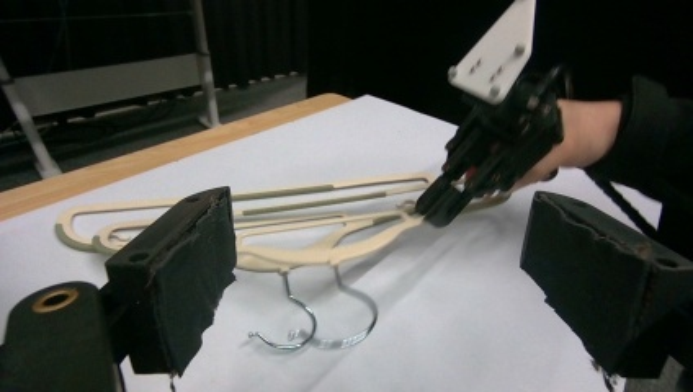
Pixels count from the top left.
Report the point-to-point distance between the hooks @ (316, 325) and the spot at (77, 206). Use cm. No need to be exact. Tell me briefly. approx 29 cm
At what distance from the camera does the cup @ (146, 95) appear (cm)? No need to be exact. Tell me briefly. I can't spot any cup.
